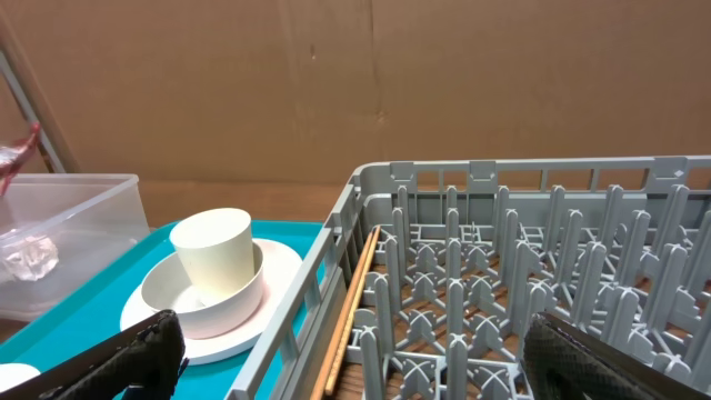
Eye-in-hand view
I need to line up with the round plate at pixel x=206, y=350. How far sideways?
A: 5.1 inches left
B: 5.1 inches right
-> A
Relative to the claw's center line in the wrist camera, how far up or down is the round plate at pixel x=206, y=350?
A: 7.1 inches down
B: 7.1 inches up
-> A
Fingertips to the thin stick at pixel x=371, y=240: how far?
A: 13.5 inches
B: 9.0 inches
-> A
In the approach direction, what's the distance between the fingertips and the round plate at pixel x=206, y=350?
A: 6.2 inches
B: 13.5 inches
C: 29.3 inches
-> A
